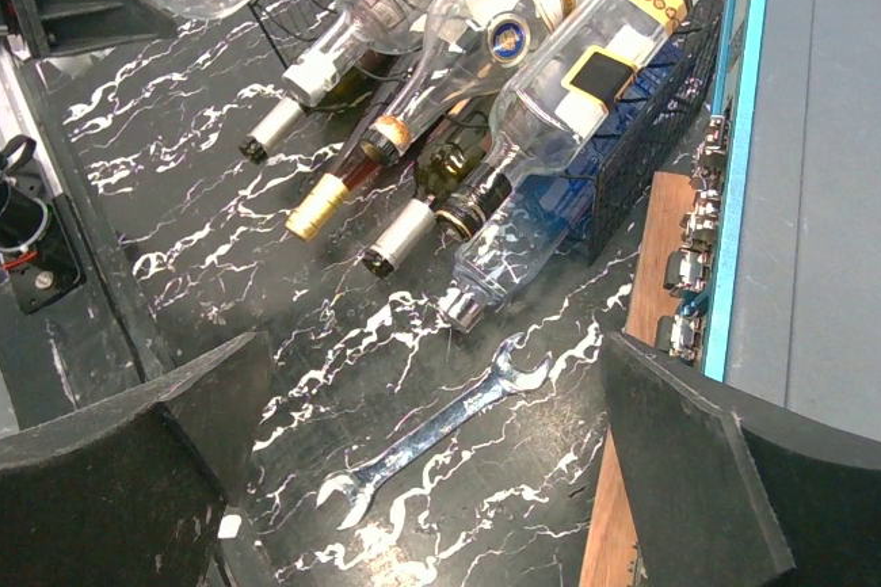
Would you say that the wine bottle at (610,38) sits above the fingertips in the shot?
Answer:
Yes.
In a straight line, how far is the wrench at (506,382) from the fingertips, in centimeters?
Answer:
About 35 cm from the wrench at (506,382).
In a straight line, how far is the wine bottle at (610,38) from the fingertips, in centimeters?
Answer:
About 33 cm from the wine bottle at (610,38).
